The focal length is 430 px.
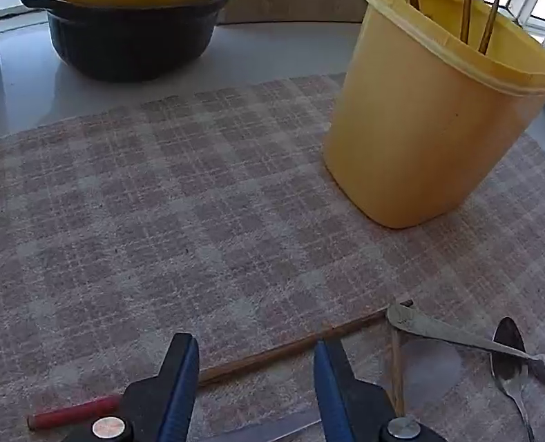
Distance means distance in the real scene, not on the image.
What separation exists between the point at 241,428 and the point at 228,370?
2.9 centimetres

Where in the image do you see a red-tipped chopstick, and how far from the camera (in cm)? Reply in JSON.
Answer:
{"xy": [249, 364], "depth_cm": 20.0}

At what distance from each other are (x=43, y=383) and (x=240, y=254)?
0.130 metres

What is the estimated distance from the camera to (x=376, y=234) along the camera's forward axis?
0.281m

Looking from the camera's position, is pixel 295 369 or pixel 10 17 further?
pixel 10 17

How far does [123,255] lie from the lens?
22.4 centimetres

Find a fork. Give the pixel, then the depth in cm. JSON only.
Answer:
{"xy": [459, 340], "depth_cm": 23.7}

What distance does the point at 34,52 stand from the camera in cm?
34.0

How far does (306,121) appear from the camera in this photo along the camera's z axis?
34.5 cm

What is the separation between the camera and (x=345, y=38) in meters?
0.497

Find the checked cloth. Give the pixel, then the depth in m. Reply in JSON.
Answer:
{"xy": [114, 217], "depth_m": 0.239}

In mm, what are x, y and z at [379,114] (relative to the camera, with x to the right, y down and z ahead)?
(64, -63, 242)

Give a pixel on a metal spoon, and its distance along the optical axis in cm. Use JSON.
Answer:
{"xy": [510, 364], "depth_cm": 23.2}

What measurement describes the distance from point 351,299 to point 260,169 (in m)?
0.111

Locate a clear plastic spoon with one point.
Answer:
(424,369)

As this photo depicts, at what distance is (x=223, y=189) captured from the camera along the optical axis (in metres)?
0.274

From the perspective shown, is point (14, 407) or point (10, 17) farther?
point (10, 17)

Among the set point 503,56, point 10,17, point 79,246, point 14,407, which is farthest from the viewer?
point 10,17

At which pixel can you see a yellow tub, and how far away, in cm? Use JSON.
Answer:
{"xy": [438, 107], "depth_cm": 20.7}

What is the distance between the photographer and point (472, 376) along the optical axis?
226 millimetres

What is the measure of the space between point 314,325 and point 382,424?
147mm

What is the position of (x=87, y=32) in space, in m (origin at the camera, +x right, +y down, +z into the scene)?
(-0.138, -0.145, 0.278)

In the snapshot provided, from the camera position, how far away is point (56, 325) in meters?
0.188
